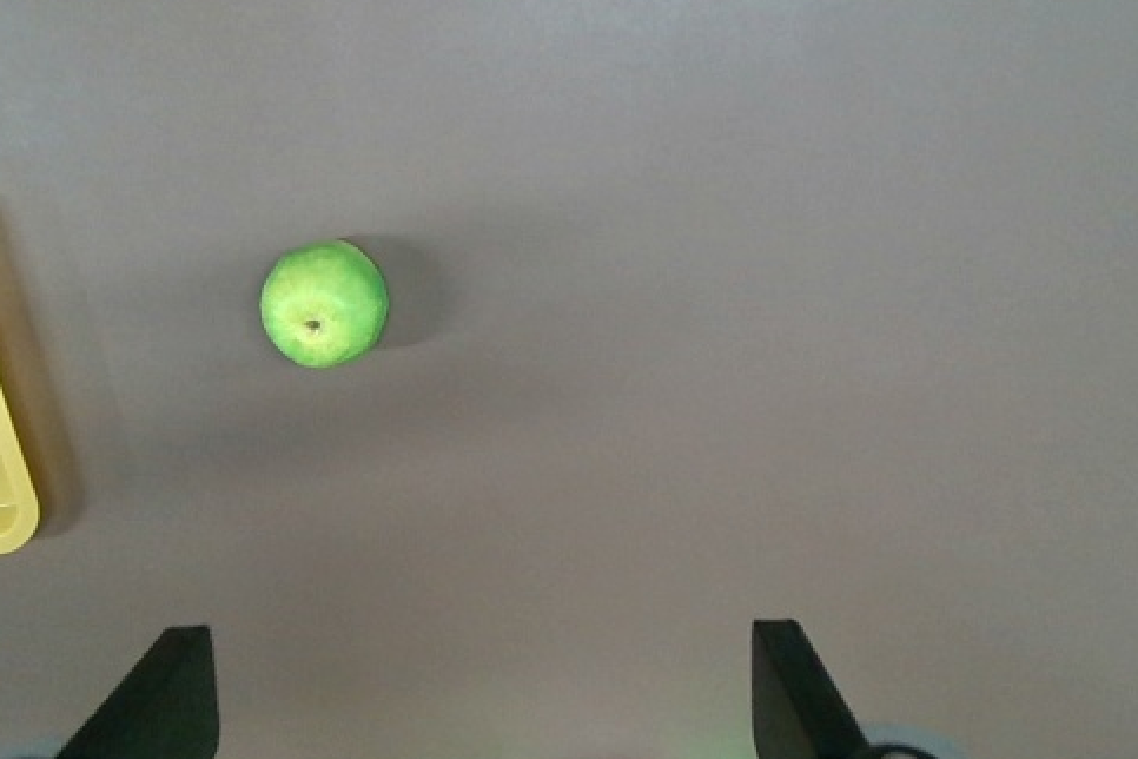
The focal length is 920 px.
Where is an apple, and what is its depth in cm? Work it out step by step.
Pixel: (321, 291)
Edges: (263, 325), (384, 285)
Size in pixels = sqrt((384 - 263)^2 + (325 - 285)^2) = 127 px
Real size ≈ 7.7 cm
Distance from the camera = focal length * real size / size in pixels = 920 * 7.7 / 127 = 55.8 cm
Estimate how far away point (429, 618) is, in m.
0.681
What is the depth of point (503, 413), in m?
0.641
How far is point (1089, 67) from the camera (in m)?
0.583
